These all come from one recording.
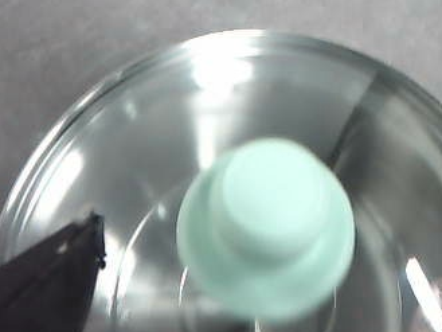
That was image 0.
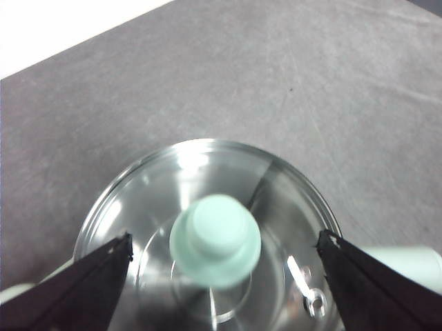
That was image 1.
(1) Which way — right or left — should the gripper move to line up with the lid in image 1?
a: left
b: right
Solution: a
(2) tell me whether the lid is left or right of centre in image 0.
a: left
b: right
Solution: a
